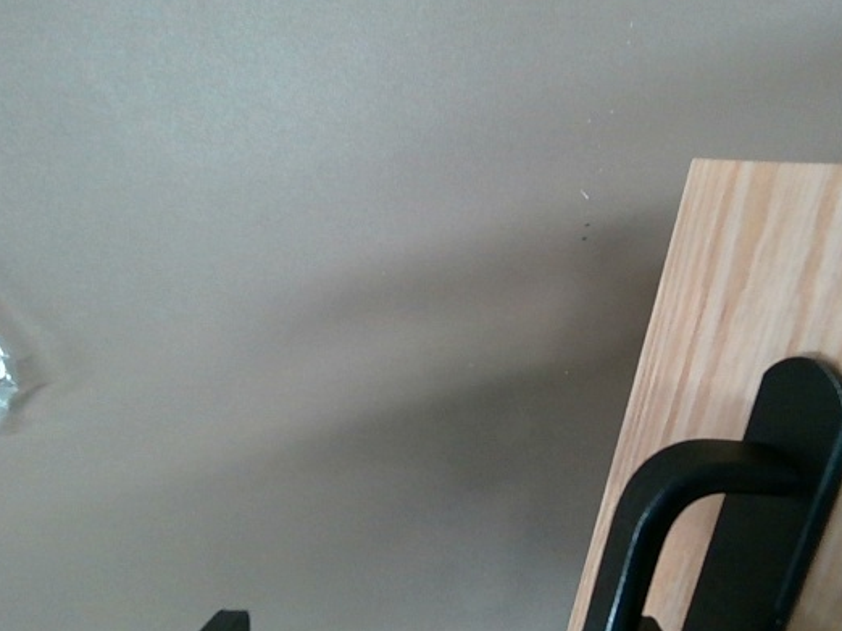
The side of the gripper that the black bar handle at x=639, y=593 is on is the right.
